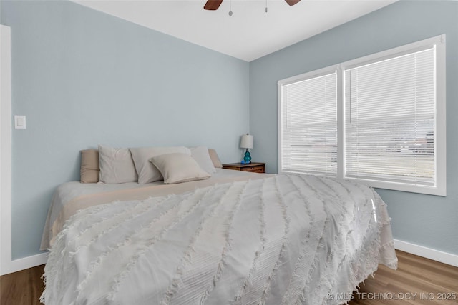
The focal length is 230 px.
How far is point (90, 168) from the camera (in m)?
2.322
